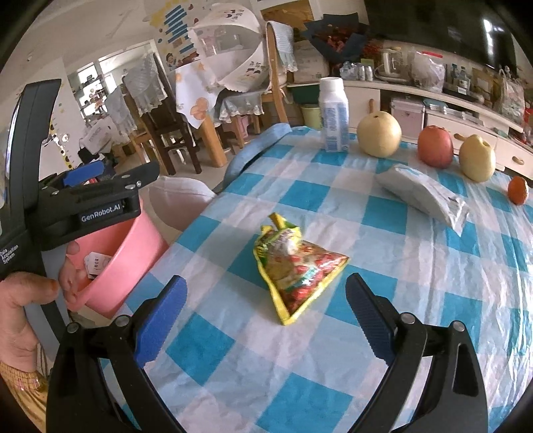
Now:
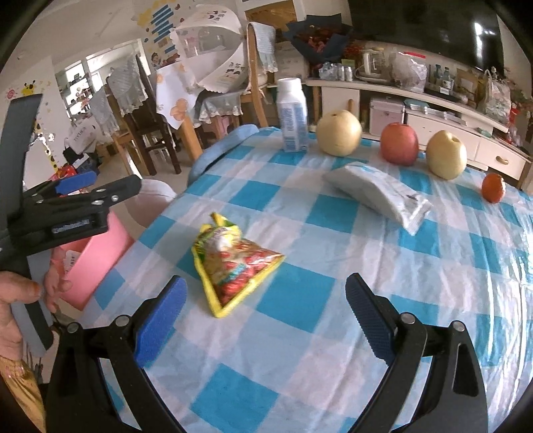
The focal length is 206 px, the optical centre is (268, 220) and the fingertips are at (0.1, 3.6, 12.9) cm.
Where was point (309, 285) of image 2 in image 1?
[375, 286]
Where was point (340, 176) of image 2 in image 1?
[390, 178]
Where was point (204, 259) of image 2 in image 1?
[266, 263]
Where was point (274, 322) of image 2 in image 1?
[345, 325]
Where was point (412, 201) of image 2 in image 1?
[454, 203]
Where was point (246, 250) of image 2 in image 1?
[313, 253]
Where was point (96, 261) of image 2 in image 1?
[128, 265]
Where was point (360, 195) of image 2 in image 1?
[409, 197]
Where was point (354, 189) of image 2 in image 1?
[404, 191]
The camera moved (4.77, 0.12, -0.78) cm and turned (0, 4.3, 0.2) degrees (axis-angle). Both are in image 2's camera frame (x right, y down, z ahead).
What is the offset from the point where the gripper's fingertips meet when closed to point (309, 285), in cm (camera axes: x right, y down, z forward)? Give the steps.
Match in image 1: (375, 286)
Lens distortion: too large to triangulate
Depth ≈ 17.7 cm
Right of the camera ≈ 3.8 cm
Down from the camera ≈ 5.9 cm
Offset = (right, down, depth) - fingertips = (3.8, 5.9, 17.7) - (0.1, 3.6, 12.9) = (3.7, 2.3, 4.8) cm
Would the fingertips close on that exact spot? no
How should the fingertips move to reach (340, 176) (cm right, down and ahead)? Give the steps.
Match in image 1: (390, 178)
Lens distortion: too large to triangulate
Depth ≈ 24.0 cm
Right of the camera ≈ 8.9 cm
Down from the camera ≈ -5.5 cm
Offset = (right, down, depth) - fingertips = (8.9, -5.5, 24.0) - (0.1, 3.6, 12.9) = (8.8, -9.1, 11.1) cm
Would the fingertips close on that exact spot? no
